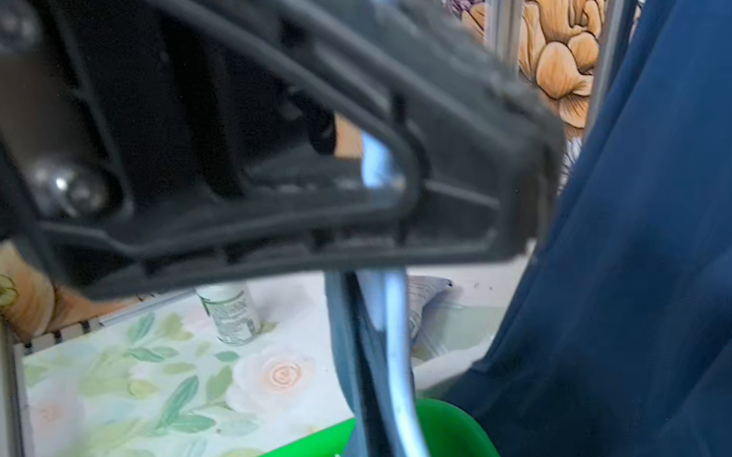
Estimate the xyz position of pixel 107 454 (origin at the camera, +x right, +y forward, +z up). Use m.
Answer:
(-0.246, 0.541, -0.211)

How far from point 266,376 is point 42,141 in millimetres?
531

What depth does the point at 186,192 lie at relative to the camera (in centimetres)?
9.6

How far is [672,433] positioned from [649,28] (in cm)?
28.9

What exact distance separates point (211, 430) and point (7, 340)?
0.294 metres

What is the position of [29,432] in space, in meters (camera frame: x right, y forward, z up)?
(-0.327, 0.575, -0.197)

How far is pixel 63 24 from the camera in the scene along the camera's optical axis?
0.080 metres

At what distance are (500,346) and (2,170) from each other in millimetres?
448

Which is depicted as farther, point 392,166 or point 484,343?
point 484,343

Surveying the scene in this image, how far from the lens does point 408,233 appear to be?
0.068 metres

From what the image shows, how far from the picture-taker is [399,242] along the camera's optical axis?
6.9 centimetres

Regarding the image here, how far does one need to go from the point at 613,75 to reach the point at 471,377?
0.942 ft

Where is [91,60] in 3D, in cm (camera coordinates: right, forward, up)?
(-3.4, 8.2, 1.9)

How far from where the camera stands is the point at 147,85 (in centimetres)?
8.7

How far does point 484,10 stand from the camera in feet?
2.544

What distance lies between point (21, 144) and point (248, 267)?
32mm

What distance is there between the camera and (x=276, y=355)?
61.0cm

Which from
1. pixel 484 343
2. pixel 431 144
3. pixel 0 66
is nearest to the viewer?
pixel 431 144

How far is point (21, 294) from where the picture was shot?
705 mm

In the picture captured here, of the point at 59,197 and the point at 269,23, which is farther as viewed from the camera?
the point at 59,197

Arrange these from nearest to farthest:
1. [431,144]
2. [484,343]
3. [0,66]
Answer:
[431,144], [0,66], [484,343]

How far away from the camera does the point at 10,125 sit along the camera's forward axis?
0.085 meters

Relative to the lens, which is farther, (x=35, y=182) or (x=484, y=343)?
(x=484, y=343)
